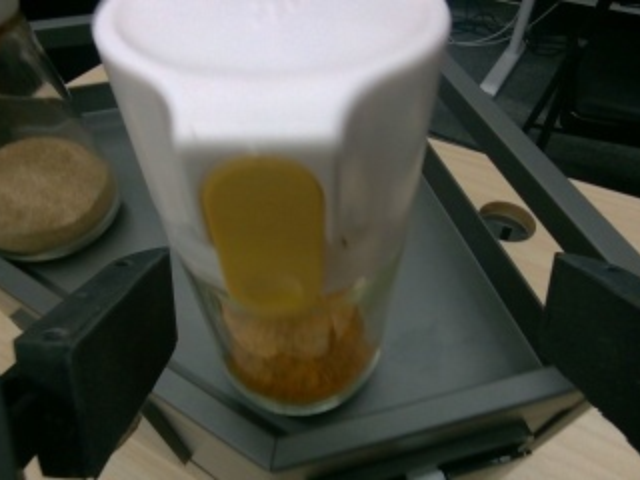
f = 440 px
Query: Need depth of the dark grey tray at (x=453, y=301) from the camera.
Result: 0.182 metres
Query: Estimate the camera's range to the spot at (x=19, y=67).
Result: 0.163 metres
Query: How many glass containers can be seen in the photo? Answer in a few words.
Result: Two glass containers
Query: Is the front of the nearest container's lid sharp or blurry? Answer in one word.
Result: Blurry
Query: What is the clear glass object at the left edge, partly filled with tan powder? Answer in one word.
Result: Jar
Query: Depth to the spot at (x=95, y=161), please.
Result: 0.198 metres
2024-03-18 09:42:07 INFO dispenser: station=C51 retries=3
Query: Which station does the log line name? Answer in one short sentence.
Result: The log line names station C51.
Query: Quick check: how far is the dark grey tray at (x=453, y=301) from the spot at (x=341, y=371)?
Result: 0.077 metres
